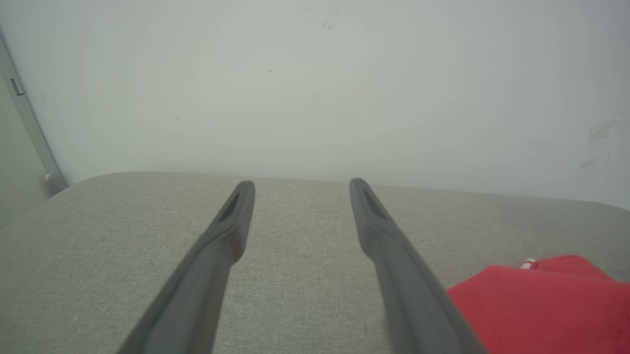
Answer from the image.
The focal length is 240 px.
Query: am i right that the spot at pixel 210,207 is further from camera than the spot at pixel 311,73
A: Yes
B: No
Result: B
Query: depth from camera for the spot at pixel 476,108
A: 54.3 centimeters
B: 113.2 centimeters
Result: A
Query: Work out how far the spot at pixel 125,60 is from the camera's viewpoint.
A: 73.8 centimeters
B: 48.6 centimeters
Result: B
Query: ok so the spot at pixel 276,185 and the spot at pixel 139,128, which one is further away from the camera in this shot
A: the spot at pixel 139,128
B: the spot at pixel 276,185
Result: A
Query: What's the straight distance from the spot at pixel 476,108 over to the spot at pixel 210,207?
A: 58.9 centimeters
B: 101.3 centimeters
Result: A
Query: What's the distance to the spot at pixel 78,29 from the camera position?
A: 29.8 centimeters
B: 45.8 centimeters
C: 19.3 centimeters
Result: B
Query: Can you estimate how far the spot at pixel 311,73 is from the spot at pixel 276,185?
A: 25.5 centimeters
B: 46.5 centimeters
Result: A
